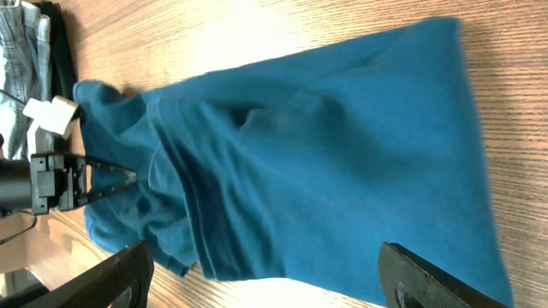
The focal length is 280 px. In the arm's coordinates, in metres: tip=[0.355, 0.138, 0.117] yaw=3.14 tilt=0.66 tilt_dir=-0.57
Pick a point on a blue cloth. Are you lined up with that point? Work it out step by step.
Blue cloth: at (303, 153)
Going straight down, the gripper lands at: (364, 190)
Offset right in the image ≈ -0.043 m
Offset up in the image ≈ 0.024 m
Image right, in the arm's axes = (cos(yaw), sin(yaw)) = (cos(3.14), sin(3.14)) = (-1.000, 0.002)
Image up, in the arm's axes = (-sin(yaw), cos(yaw)) = (-0.002, -1.000)
Move = offset right * image right + offset up * image up = -0.043 * (-1.000, 0.002) + 0.024 * (-0.002, -1.000) = (0.043, -0.024) m
Goal = tip + move = (0.355, 0.138) + (0.043, -0.024) = (0.398, 0.114) m
Length of the move = sqrt(0.043^2 + (-0.024)^2) = 0.049 m
Lined up (within 0.02 m)? 0.049 >= 0.02, so no
